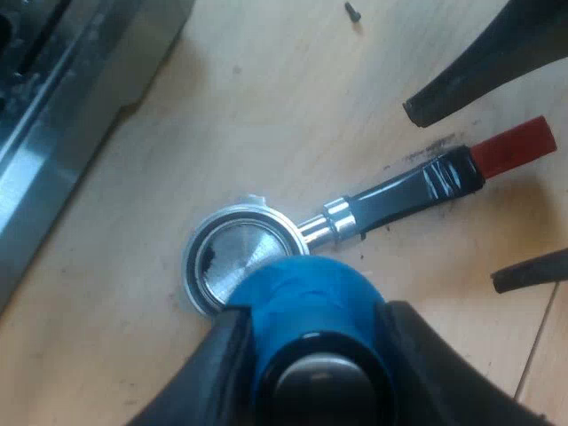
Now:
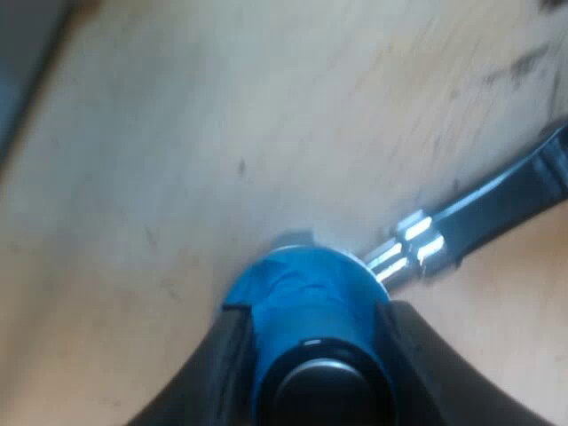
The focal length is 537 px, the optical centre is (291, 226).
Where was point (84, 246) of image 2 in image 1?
[116, 269]
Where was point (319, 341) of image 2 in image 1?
moved
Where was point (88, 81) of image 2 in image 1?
[123, 152]
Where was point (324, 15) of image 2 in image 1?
[292, 107]
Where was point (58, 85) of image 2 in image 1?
[102, 155]
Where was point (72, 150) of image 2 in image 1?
[110, 200]
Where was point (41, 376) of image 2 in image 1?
[80, 364]
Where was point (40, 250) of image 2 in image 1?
[84, 272]
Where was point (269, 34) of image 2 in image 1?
[252, 120]
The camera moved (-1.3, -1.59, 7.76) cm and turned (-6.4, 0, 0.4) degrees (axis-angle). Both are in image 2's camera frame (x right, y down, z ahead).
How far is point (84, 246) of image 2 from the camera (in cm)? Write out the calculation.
In image 1: (116, 269)
Lens distortion: small
Corrected for the turn = (116, 269) rotated by (6.4, 0, -0.4) degrees = (117, 210)
Disparity in y = 210 - 246 = -36 px
Pixels from centre = 210 - 226 = -16 px
Depth = (focal length * move down - pixels from centre * move ahead) / disparity = (537 * (-1.59) - (-16) * 7.76) / (-36) = (-853.83 - (-124.16)) / (-36) = -729.67 / (-36) = 20.3 cm
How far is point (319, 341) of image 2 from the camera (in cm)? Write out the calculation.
In image 1: it moved, so can't triangulate
Estimated depth ~ 9.5 cm
